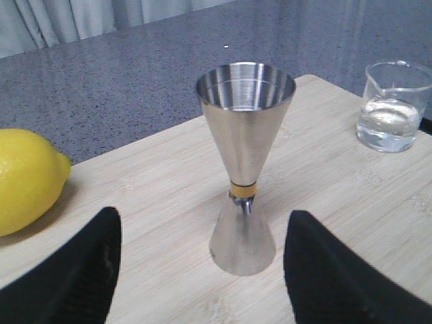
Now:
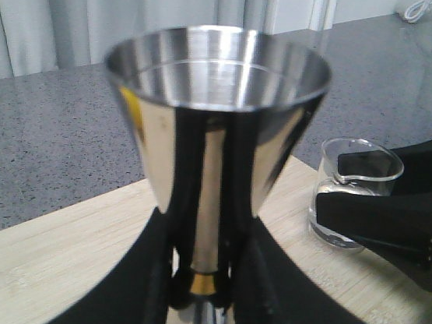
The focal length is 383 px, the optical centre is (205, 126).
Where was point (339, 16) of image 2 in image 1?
out of view
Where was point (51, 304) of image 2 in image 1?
[154, 199]
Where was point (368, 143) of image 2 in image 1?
[406, 64]
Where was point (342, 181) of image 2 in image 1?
[384, 94]
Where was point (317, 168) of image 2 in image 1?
[361, 94]
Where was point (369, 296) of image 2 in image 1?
[409, 187]
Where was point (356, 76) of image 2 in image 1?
[400, 13]
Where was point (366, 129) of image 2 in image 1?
[409, 61]
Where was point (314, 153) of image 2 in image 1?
[358, 85]
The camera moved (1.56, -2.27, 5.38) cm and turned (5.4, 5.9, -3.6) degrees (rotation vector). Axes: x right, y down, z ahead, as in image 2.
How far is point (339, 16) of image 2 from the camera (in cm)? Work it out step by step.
In image 1: out of view, so can't triangulate
Depth ≈ 89.6 cm
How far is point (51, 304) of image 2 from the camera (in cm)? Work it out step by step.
In image 1: (154, 199)
Lens distortion: small
Without the rotation = (154, 199) rotated by (-5.4, -5.9, 3.6) degrees = (106, 234)
Disparity in y = 234 - 304 = -70 px
Pixels from centre = 234 - 126 = 108 px
Depth = (focal length × move down - pixels from centre × move ahead) / disparity = (383 × (-2.27) - 108 × 5.38) / (-70) = (-869.41 - 581.04) / (-70) = -1450.45 / (-70) = 20.7 cm
